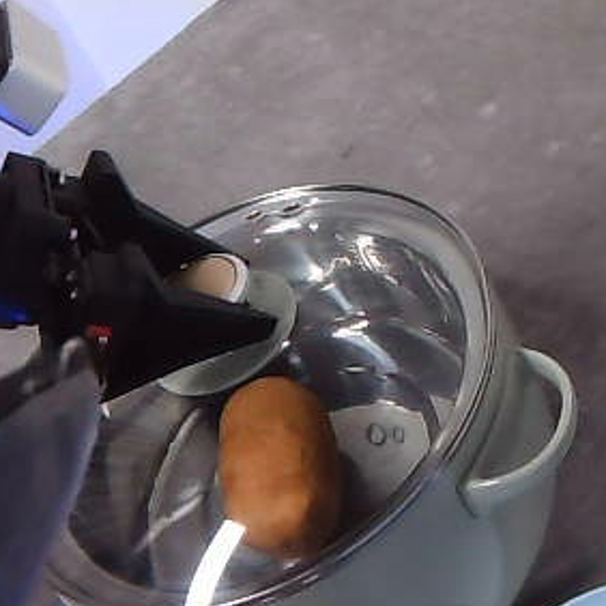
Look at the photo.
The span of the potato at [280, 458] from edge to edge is 5.6 centimeters.
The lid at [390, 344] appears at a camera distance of 54.0 centimeters.
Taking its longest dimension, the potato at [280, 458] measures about 8.5 centimeters.
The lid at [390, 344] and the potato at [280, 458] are 10.8 centimeters apart.
